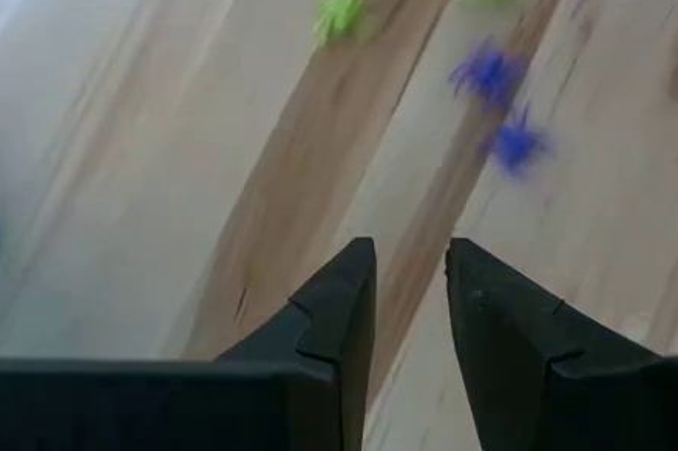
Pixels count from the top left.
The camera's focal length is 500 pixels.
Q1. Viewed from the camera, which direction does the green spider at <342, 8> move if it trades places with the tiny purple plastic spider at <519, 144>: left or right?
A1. right

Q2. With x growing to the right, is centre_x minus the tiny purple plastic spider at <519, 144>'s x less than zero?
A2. yes

